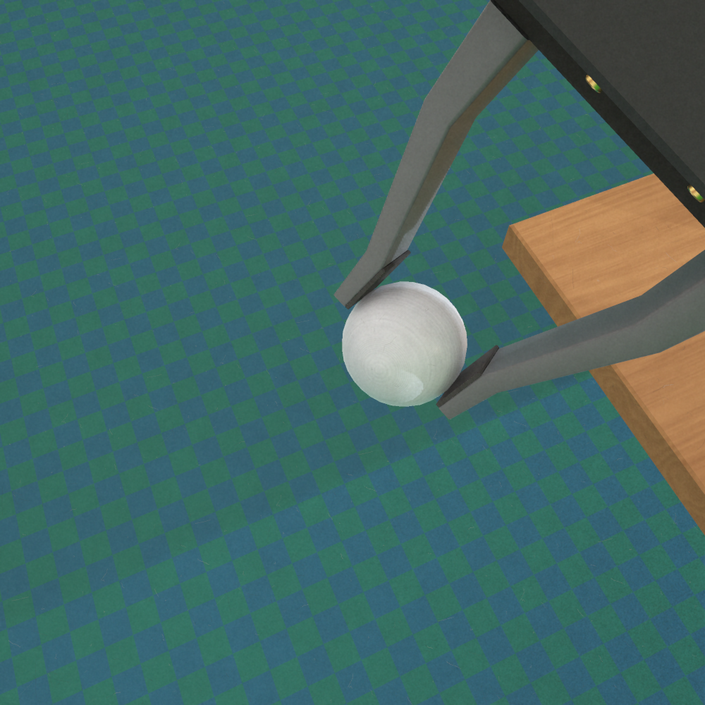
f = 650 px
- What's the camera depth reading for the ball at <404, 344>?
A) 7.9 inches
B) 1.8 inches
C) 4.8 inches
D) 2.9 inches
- A) 7.9 inches
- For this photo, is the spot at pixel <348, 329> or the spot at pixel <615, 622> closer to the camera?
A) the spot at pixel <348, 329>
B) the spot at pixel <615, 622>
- A) the spot at pixel <348, 329>
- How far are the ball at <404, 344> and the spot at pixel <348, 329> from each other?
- 0.9 inches
